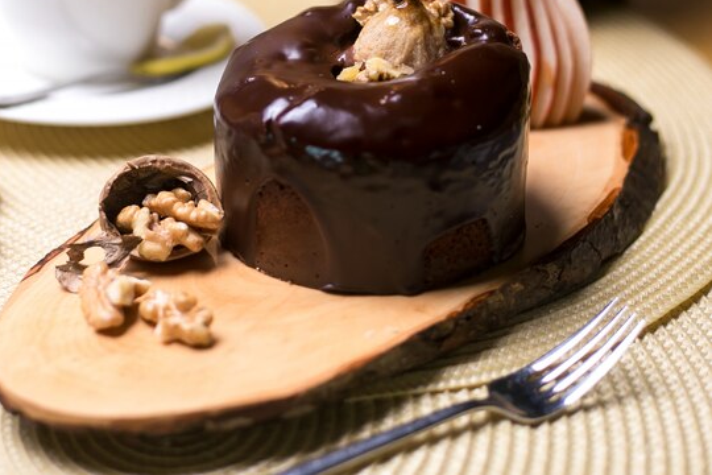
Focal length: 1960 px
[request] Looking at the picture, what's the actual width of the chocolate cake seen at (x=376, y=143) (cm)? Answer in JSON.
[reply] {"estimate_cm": 9.8}
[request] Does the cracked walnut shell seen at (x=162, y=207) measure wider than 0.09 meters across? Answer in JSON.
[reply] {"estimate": false}
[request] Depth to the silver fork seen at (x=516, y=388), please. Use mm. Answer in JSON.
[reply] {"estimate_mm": 555}
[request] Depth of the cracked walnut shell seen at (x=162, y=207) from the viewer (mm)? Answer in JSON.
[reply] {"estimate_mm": 590}
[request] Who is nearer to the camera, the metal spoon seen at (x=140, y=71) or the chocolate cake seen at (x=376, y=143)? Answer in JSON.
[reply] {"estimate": "chocolate cake"}
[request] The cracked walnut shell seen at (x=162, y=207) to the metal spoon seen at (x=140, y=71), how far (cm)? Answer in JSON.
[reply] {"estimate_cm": 14.6}
